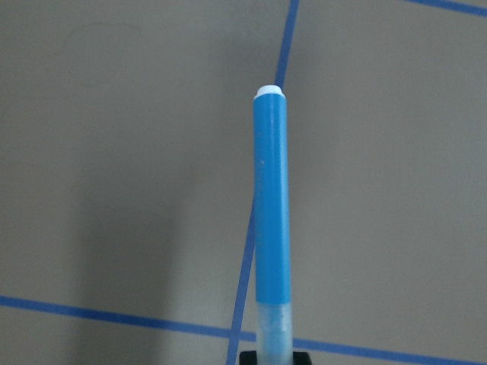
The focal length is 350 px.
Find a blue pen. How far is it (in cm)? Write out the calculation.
Location: (271, 199)
Endpoints: (255, 225), (288, 224)
Size in the image = √((288 − 255)² + (225 − 224)²) = 33 px
Actual size ≈ 1.4 cm
Distance = focal length × actual size ÷ size in the image = 350 × 1.4 ÷ 33 = 14.8 cm
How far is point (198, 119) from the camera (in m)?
0.37
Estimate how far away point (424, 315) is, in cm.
37.7
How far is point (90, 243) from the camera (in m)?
0.36
